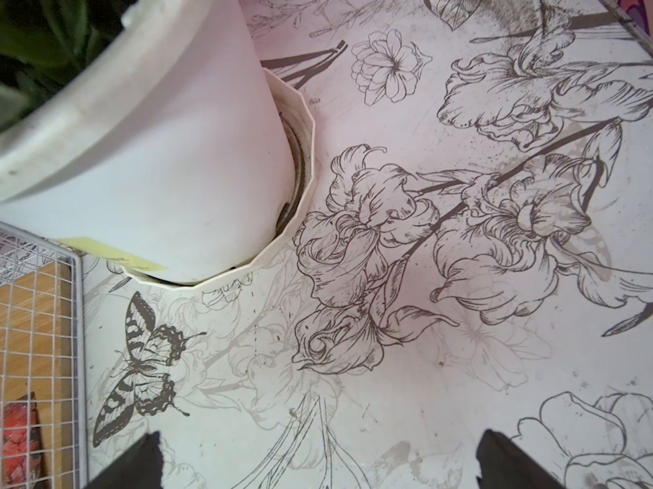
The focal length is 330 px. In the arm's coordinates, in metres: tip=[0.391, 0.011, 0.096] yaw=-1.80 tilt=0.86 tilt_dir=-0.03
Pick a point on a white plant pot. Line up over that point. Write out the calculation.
White plant pot: pixel (164, 157)
Going straight down, the gripper lands at: (357, 432)
Gap right in the picture ~ -0.054 m
Gap up in the picture ~ 0.089 m
Picture right, in the arm's axes = (cos(yaw), sin(yaw)) = (cos(-1.80), sin(-1.80)) = (-0.227, -0.974)
Picture up, in the arm's axes = (-sin(yaw), cos(yaw)) = (0.974, -0.227)
Move = gap right * picture right + gap up * picture up = -0.054 * (-0.227, -0.974) + 0.089 * (0.974, -0.227) = (0.099, 0.032) m
New position = tip + move = (0.391, 0.011) + (0.099, 0.032) = (0.490, 0.043) m
Distance to move = sqrt(0.099**2 + 0.032**2) = 0.104 m
Lined up before the move (within 0.02 m)? 0.104 >= 0.02, so no
